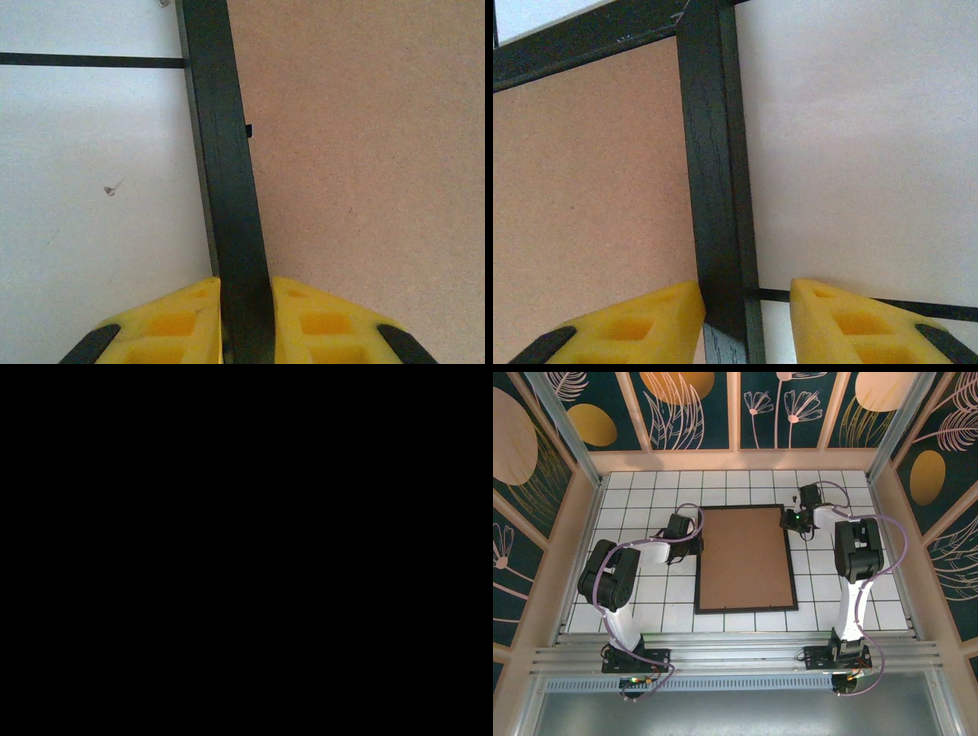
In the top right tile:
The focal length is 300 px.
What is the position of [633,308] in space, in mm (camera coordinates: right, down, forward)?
(-25, 30, 72)

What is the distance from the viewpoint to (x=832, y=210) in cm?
9.0

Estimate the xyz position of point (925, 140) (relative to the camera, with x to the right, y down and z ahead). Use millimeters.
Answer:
(51, -12, 80)

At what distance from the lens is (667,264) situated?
11.1cm

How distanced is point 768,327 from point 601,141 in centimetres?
9.5

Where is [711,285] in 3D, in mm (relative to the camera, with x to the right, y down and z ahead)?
(-8, 32, 97)

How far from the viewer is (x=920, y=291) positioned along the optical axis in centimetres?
8.2

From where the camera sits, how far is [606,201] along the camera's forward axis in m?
0.12

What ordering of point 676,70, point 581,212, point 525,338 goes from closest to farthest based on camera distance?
point 676,70
point 581,212
point 525,338

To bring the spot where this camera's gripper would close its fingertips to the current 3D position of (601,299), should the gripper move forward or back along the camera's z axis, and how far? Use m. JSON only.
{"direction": "forward", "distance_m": 0.033}

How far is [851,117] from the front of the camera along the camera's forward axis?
87mm

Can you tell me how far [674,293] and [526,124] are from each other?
0.380ft

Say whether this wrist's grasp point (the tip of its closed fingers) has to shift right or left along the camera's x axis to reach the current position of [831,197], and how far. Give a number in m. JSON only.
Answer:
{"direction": "right", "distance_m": 0.027}

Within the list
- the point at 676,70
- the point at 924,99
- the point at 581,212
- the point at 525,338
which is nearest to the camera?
the point at 924,99

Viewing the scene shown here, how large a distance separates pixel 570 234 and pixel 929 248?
0.14 m

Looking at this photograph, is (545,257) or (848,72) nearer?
(848,72)

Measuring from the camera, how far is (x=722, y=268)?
3.70 inches

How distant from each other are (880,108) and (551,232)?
14.3 centimetres

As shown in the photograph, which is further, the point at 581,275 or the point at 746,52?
the point at 581,275

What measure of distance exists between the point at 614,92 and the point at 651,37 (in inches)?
1.02

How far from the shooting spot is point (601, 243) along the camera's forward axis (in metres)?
0.12

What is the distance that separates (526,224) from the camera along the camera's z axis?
14.3cm

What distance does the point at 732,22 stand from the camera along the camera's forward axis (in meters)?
0.10

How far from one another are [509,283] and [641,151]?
4.24 inches

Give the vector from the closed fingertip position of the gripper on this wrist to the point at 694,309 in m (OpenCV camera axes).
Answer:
(-0.014, 0.003, -0.004)

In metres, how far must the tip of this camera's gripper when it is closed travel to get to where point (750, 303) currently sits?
0.004

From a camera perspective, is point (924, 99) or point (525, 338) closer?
point (924, 99)
